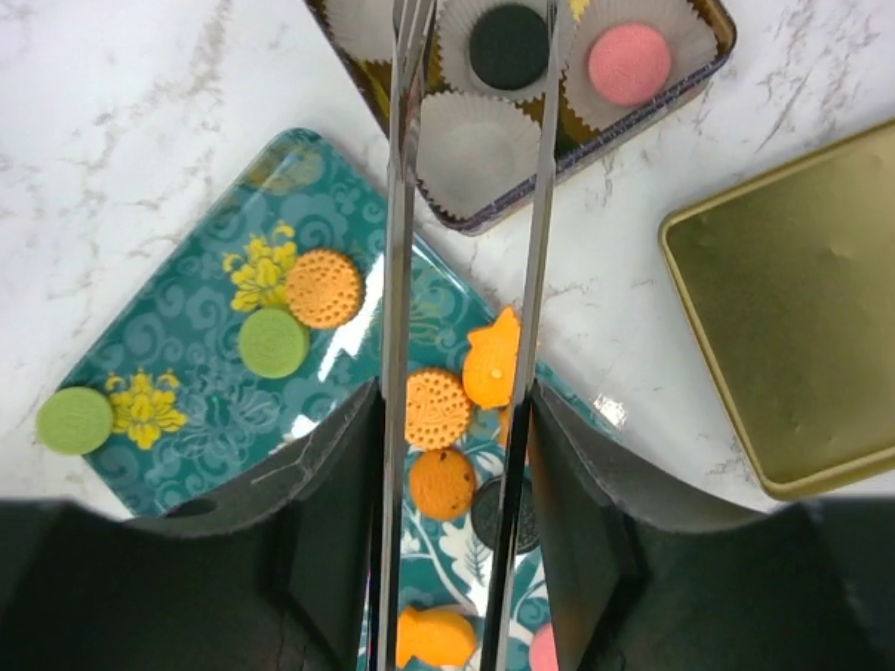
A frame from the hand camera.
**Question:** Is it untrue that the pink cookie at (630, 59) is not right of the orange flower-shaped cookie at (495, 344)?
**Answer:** yes

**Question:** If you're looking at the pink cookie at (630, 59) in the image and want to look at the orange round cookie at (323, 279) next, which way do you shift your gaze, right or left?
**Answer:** left

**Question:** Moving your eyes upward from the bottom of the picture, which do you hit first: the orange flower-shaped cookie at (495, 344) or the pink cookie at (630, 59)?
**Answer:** the orange flower-shaped cookie

